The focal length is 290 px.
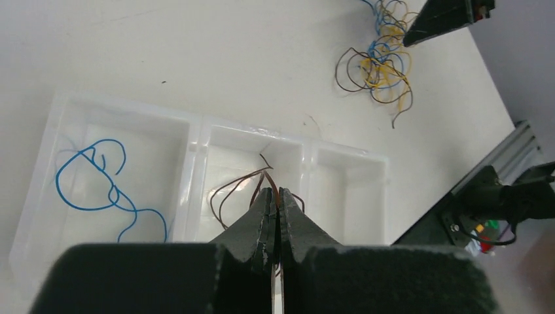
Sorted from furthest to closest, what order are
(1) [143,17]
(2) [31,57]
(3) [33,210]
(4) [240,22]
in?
(4) [240,22] > (1) [143,17] > (2) [31,57] > (3) [33,210]

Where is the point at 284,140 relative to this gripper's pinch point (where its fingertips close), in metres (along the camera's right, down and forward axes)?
(0.005, -0.041, 0.164)

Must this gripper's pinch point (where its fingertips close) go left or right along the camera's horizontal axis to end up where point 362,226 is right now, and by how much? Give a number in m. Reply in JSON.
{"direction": "right", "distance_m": 0.113}

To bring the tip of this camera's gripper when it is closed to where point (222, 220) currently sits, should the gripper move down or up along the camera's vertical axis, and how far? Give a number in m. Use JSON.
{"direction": "down", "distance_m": 0.057}

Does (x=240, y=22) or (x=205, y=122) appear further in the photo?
(x=240, y=22)

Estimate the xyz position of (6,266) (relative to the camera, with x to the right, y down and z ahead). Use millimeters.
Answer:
(-256, 99, 259)

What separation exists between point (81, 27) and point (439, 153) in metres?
0.588

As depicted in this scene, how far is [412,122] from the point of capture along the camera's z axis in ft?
1.686

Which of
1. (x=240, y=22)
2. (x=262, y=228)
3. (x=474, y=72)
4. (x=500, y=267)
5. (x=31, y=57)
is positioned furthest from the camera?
(x=474, y=72)

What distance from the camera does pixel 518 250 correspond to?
1.935ft

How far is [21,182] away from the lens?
27.9cm

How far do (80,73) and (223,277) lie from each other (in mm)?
378

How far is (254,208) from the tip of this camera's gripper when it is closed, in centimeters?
4.1

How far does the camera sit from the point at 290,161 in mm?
333

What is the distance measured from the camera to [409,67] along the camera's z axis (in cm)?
53.4

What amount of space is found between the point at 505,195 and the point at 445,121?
16.9 cm

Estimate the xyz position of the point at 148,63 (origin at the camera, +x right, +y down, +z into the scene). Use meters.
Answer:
(-0.166, -0.121, 0.348)

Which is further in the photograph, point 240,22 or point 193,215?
point 240,22

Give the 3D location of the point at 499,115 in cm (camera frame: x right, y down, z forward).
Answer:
(49.7, -10.3, 63.4)

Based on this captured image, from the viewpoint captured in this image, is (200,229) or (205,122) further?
(200,229)

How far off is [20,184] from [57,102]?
0.364 ft

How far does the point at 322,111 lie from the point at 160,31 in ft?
0.822

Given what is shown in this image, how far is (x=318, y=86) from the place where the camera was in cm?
44.5

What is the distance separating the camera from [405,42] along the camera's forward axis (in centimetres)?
37.9

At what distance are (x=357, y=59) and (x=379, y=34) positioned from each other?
0.081 metres

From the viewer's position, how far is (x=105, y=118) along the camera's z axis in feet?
0.922

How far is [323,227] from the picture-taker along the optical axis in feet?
1.335
